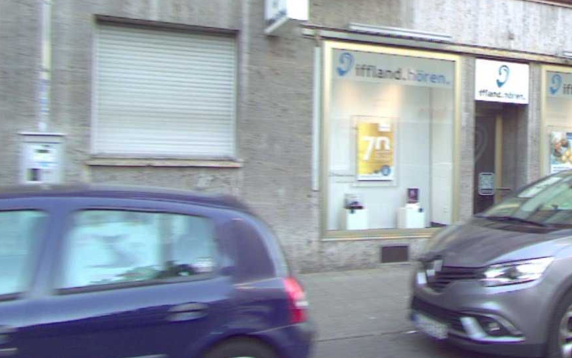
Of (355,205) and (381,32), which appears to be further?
(355,205)

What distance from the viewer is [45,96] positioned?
26.3 feet

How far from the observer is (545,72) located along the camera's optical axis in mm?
10548

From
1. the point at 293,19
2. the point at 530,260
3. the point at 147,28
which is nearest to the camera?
the point at 530,260

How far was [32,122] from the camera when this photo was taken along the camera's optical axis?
8.01m

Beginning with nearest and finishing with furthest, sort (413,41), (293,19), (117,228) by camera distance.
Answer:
(117,228), (293,19), (413,41)

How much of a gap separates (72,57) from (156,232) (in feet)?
15.5

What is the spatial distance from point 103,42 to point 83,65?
473mm

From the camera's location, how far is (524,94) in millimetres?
9867

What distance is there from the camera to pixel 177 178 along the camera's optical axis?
27.7 ft

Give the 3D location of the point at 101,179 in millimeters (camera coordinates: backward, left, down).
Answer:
(-8211, 2112, -3)

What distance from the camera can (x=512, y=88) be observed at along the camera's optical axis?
32.1 feet

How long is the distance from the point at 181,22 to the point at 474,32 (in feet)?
14.1

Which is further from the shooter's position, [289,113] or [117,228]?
[289,113]

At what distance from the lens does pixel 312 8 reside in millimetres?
8865

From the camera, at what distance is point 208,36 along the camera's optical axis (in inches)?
345

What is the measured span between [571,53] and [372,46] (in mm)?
3446

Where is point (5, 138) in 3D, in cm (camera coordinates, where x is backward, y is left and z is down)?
(-789, 301, -44)

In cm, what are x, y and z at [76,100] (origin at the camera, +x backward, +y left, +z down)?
(-808, 234, -87)

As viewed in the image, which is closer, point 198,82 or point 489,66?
point 198,82

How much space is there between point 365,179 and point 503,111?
2686mm

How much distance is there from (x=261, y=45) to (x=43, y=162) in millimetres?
2921

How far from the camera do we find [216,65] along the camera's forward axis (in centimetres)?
878
